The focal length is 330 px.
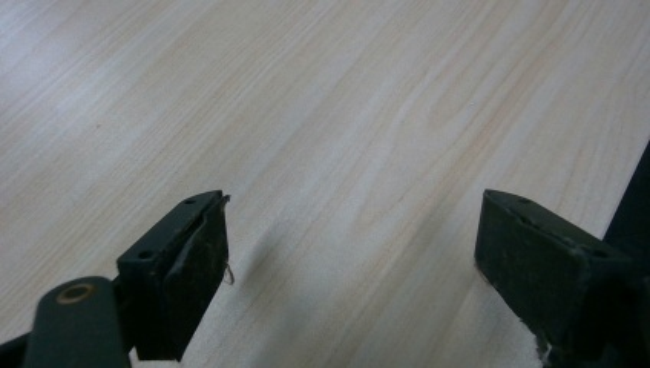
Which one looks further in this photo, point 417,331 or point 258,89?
point 258,89

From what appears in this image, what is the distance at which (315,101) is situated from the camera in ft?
0.457

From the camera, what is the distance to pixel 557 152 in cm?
12.1

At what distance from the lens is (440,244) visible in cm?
11.4

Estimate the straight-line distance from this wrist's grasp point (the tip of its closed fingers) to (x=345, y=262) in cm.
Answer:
2.0

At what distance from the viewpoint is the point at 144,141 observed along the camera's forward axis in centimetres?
14.1

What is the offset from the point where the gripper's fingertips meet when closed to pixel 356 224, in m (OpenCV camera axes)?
(0.002, 0.007, 0.006)

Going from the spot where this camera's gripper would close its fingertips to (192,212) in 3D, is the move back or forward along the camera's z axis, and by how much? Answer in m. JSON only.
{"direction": "back", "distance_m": 0.033}

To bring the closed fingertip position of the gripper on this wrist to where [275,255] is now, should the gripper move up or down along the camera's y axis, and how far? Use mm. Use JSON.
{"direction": "down", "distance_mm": 18}

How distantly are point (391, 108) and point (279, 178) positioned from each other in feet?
0.174

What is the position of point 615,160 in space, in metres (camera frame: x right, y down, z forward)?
(0.103, -0.009, 0.118)

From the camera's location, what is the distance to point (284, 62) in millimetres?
148

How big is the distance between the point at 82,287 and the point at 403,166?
102 millimetres

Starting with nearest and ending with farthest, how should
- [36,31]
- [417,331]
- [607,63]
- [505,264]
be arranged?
[505,264], [417,331], [607,63], [36,31]

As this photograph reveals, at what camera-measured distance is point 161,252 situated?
0.214ft

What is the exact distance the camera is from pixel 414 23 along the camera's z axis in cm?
14.8

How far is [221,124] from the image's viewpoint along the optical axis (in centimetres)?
14.0

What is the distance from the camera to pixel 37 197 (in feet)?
0.449

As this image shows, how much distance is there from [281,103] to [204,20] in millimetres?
65

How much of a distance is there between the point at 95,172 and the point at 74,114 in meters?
0.035

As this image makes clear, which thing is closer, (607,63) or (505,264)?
(505,264)

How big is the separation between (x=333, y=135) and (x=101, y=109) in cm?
10.7

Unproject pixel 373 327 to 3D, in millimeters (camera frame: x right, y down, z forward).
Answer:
(15, 46, 107)

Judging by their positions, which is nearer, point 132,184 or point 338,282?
point 338,282

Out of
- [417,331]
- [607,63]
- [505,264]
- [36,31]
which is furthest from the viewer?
[36,31]

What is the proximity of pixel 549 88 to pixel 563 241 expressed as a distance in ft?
0.301

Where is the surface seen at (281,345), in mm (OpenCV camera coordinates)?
(-14, 52, 108)
